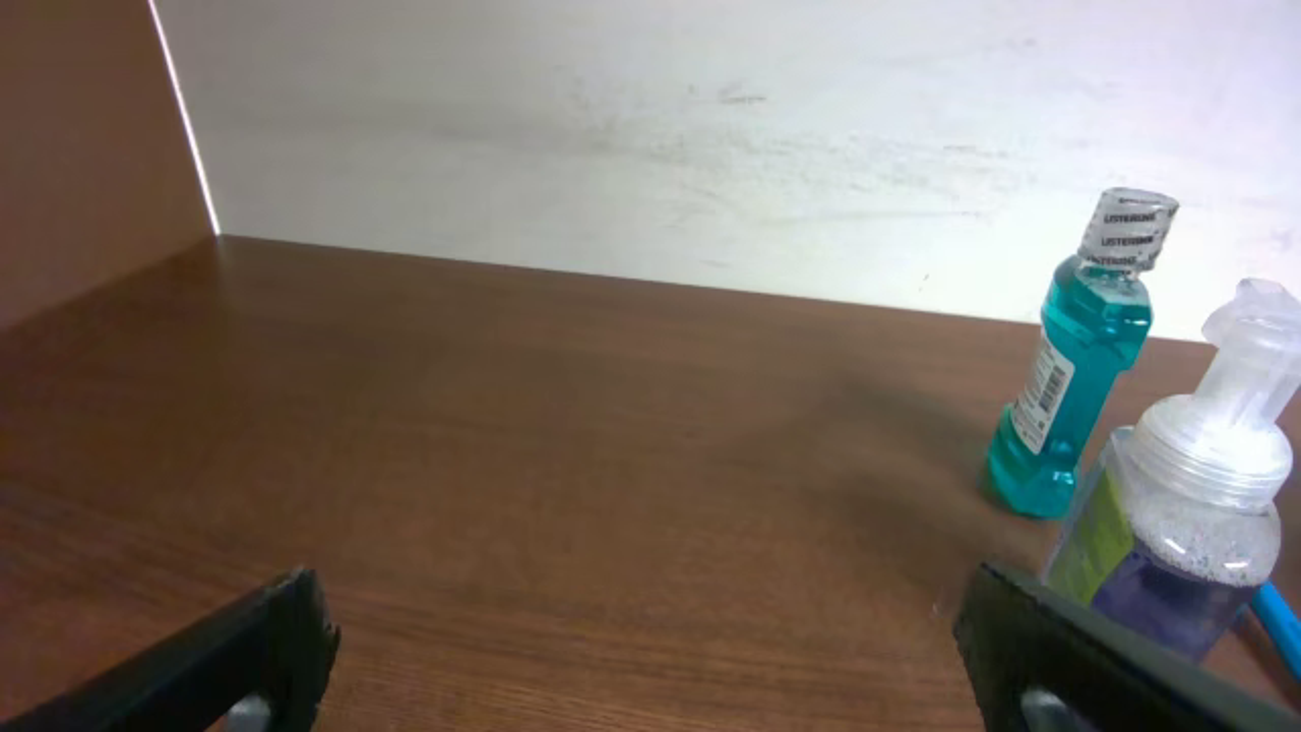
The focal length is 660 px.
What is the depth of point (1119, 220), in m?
0.31
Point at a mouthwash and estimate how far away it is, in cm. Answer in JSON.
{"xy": [1094, 314], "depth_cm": 31.3}
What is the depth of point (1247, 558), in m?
0.21
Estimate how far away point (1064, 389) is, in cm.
33.5
